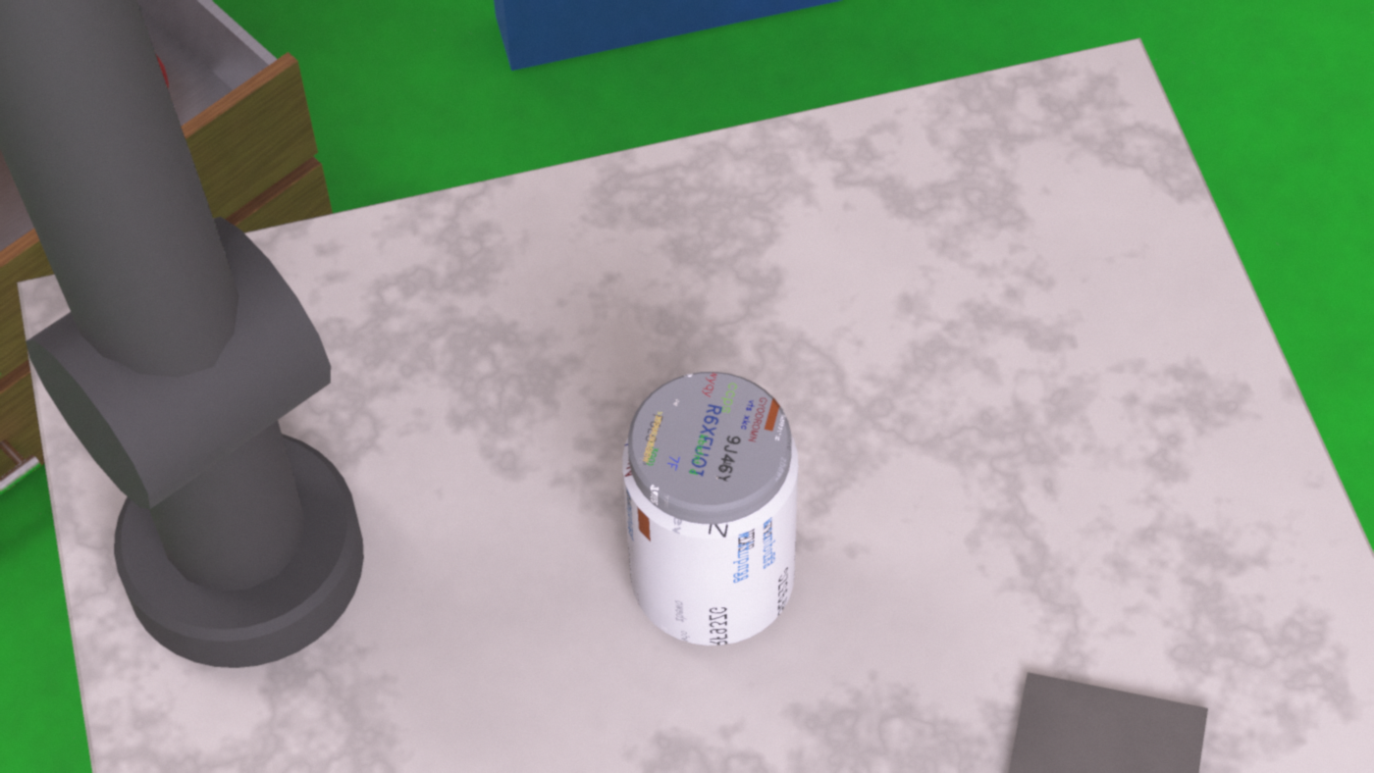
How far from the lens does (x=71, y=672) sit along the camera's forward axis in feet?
6.726

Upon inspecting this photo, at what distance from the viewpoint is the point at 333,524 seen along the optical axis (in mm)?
1248

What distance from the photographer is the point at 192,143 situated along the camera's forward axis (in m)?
2.014

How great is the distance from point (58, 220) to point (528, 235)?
0.398m

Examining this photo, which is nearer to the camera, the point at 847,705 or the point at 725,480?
the point at 725,480

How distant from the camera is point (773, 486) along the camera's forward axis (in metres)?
1.153

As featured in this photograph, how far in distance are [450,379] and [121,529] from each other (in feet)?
0.593

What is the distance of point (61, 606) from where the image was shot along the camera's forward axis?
2080mm

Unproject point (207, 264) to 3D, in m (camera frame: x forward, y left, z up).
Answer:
(1.058, 0.188, 0.048)

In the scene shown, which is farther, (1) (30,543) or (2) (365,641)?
(1) (30,543)

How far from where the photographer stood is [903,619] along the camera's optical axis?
1.256 meters

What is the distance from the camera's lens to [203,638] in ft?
4.008

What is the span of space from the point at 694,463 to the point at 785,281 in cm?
22.6

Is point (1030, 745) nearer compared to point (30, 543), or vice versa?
point (1030, 745)

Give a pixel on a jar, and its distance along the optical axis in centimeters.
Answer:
[711, 507], 114.5 centimeters

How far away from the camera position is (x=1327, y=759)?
1214 mm

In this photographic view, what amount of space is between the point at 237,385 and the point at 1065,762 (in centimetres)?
40.6

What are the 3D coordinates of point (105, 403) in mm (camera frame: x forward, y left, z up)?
(1075, 231, -7)
